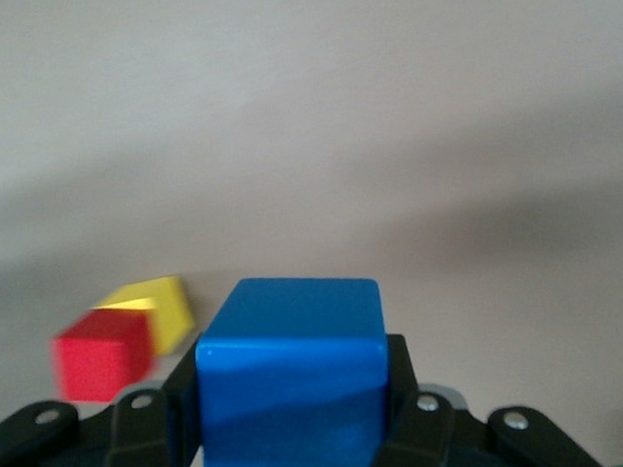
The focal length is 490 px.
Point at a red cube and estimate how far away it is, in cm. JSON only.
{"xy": [103, 352], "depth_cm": 32.4}
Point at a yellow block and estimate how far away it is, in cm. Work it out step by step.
Location: (162, 296)
Endpoints: (127, 284), (188, 331)
Apparent span = √((188 - 127)² + (331 - 284)²) = 77 px
True span ≈ 6.7 cm
Depth = focal length · true span / apparent span = 490 · 6.7 / 77 = 42.6 cm
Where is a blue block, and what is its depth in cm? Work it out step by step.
Location: (292, 354)
Endpoints: (199, 381), (387, 381)
Apparent span = 387 - 199 = 188 px
True span ≈ 4.9 cm
Depth = focal length · true span / apparent span = 490 · 4.9 / 188 = 12.8 cm
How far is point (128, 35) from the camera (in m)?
0.384
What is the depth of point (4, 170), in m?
0.419
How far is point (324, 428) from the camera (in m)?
0.126
